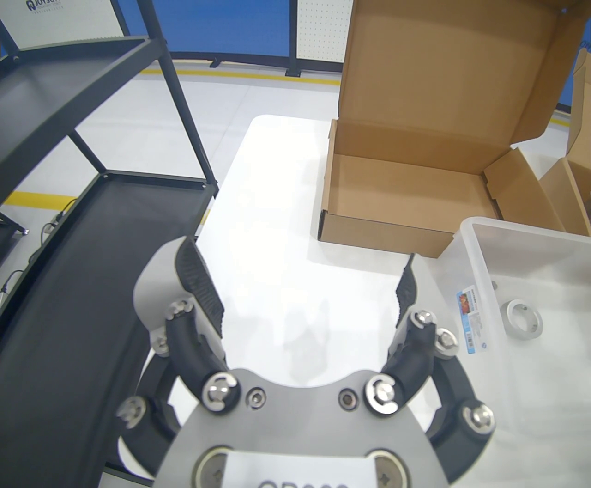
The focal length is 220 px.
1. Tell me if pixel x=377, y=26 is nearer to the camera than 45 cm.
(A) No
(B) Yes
B
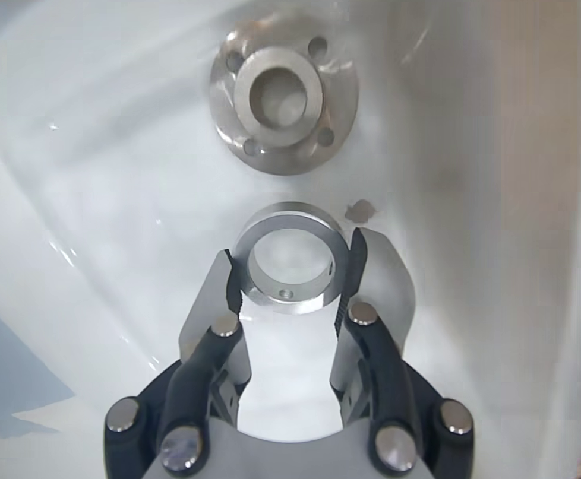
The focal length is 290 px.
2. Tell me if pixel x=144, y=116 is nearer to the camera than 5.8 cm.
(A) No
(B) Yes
A
